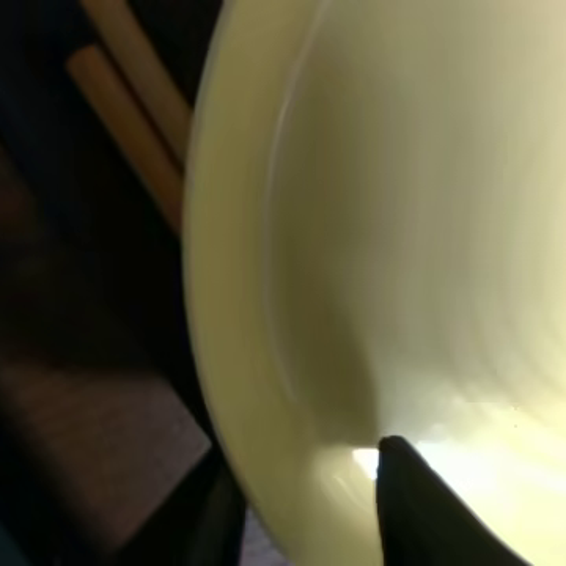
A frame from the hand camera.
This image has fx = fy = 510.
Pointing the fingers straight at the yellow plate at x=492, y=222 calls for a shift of 4 cm right and 4 cm up.
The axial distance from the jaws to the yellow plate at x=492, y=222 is 2 cm.
